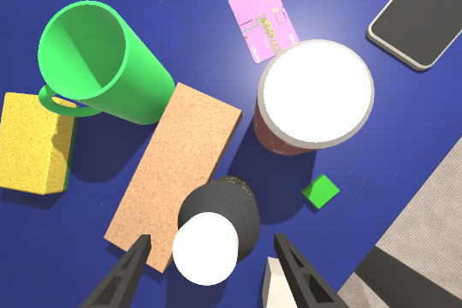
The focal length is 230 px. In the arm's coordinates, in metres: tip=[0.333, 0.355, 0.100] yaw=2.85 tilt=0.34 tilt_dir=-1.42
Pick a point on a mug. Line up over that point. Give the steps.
Mug: at (94, 60)
Spot straight below the gripper: (222, 217)
Gap right in the image ≈ -0.134 m
Gap up in the image ≈ 0.146 m
Image right, in the arm's axes = (cos(yaw), sin(yaw)) = (cos(2.85), sin(2.85)) = (-0.958, 0.287)
Image up, in the arm's axes = (-sin(yaw), cos(yaw)) = (-0.287, -0.958)
Move = gap right × image right + gap up × image up = -0.134 × (-0.958, 0.287) + 0.146 × (-0.287, -0.958) = (0.086, -0.178) m
Target = tip + move = (0.333, 0.355) + (0.086, -0.178) = (0.419, 0.177) m
Distance to move = √(0.086² + (-0.178)²) = 0.198 m
Lined up to begin with (within 0.02 m)? 0.198 ≥ 0.02, so no
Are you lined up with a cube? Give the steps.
Cube: at (276, 287)
Spot straight below the gripper: (222, 217)
Gap right in the image ≈ 0.044 m
Gap up in the image ≈ -0.074 m
Image right, in the arm's axes = (cos(yaw), sin(yaw)) = (cos(2.85), sin(2.85)) = (-0.958, 0.287)
Image up, in the arm's axes = (-sin(yaw), cos(yaw)) = (-0.287, -0.958)
Move = gap right × image right + gap up × image up = 0.044 × (-0.958, 0.287) + (-0.074) × (-0.287, -0.958) = (-0.021, 0.084) m
Target = tip + move = (0.333, 0.355) + (-0.021, 0.084) = (0.312, 0.439) m
Distance to move = √((-0.021)² + 0.084²) = 0.087 m
Lined up (within 0.02 m)? 0.087 ≥ 0.02, so no
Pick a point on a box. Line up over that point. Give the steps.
Box: at (173, 170)
Spot straight below the gripper: (222, 217)
Gap right in the image ≈ -0.058 m
Gap up in the image ≈ 0.033 m
Image right, in the arm's axes = (cos(yaw), sin(yaw)) = (cos(2.85), sin(2.85)) = (-0.958, 0.287)
Image up, in the arm's axes = (-sin(yaw), cos(yaw)) = (-0.287, -0.958)
Move = gap right × image right + gap up × image up = -0.058 × (-0.958, 0.287) + 0.033 × (-0.287, -0.958) = (0.046, -0.048) m
Target = tip + move = (0.333, 0.355) + (0.046, -0.048) = (0.379, 0.307) m
Distance to move = √(0.046² + (-0.048)²) = 0.066 m
Lined up to begin with (within 0.02 m)? 0.066 ≥ 0.02, so no
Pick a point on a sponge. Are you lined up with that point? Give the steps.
Sponge: at (33, 145)
Spot straight below the gripper: (222, 217)
Gap right in the image ≈ -0.221 m
Gap up in the image ≈ 0.062 m
Image right, in the arm's axes = (cos(yaw), sin(yaw)) = (cos(2.85), sin(2.85)) = (-0.958, 0.287)
Image up, in the arm's axes = (-sin(yaw), cos(yaw)) = (-0.287, -0.958)
Move = gap right × image right + gap up × image up = -0.221 × (-0.958, 0.287) + 0.062 × (-0.287, -0.958) = (0.194, -0.123) m
Target = tip + move = (0.333, 0.355) + (0.194, -0.123) = (0.527, 0.232) m
Distance to move = √(0.194² + (-0.123)²) = 0.230 m
Lined up (within 0.02 m)? 0.230 ≥ 0.02, so no
